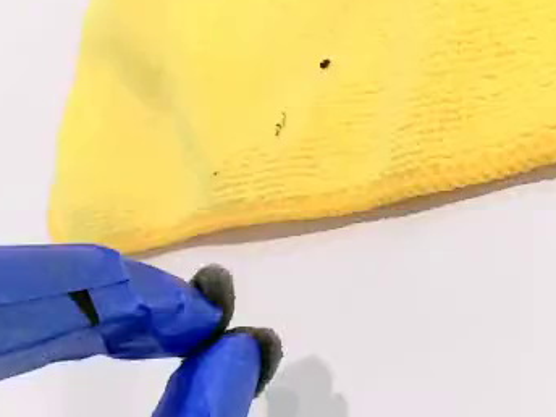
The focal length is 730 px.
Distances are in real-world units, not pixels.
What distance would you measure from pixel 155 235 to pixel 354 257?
7.7cm

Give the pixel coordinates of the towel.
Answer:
(464, 18)

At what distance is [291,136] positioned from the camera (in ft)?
0.618

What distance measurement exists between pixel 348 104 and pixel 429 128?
1.08 inches

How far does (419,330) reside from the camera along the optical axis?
145 mm

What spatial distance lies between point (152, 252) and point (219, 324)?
0.317 ft

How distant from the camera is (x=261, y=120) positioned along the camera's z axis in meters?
0.200

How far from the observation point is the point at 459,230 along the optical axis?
146mm

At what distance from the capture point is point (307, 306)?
169mm

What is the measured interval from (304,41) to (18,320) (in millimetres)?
129

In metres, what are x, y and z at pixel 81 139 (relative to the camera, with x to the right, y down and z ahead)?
(-0.073, -0.025, 0.279)

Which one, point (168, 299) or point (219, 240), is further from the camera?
point (219, 240)

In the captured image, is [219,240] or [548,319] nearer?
[548,319]

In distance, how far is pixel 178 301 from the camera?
0.391 ft

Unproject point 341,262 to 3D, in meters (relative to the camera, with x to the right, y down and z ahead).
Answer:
(0.015, 0.012, 0.166)

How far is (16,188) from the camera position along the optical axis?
1.025ft

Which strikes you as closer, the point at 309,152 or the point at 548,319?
the point at 548,319

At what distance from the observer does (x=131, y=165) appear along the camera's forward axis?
0.245 meters
